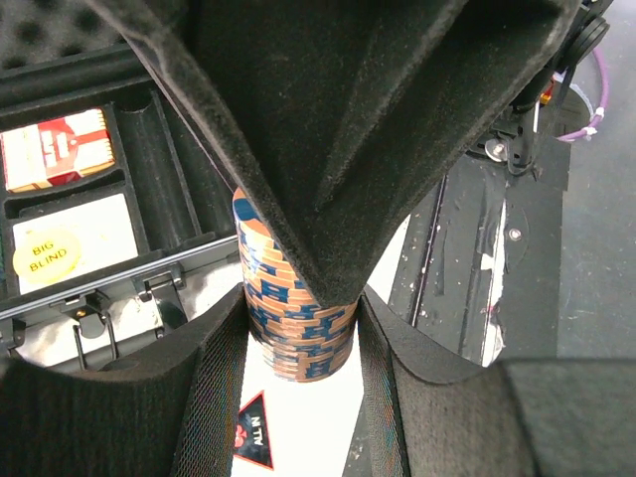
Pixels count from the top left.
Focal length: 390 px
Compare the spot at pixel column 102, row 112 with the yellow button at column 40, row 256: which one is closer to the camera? the yellow button at column 40, row 256
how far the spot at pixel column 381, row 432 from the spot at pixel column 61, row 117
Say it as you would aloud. forty-two centimetres
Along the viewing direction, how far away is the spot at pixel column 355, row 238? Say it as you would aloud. nine centimetres
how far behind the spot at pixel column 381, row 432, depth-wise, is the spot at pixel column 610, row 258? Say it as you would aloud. twenty-nine centimetres
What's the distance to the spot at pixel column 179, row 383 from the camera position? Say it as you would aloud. seven centimetres
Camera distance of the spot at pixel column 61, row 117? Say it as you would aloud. thirty-seven centimetres
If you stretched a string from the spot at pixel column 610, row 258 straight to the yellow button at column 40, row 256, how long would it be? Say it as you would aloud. fifty-one centimetres
